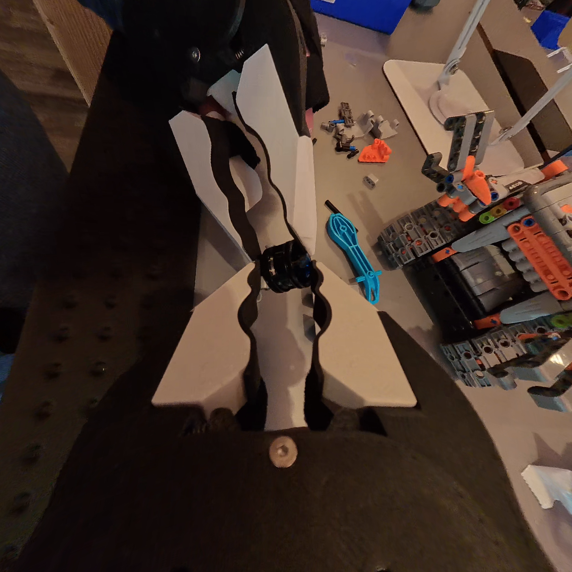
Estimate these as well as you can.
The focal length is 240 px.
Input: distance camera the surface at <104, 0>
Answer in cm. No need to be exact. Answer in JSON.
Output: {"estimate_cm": 20}
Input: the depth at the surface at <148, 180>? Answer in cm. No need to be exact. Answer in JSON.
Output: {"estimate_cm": 20}
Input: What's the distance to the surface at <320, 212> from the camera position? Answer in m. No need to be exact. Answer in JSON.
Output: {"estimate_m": 0.25}
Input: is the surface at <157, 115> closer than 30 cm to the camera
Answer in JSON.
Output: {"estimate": true}
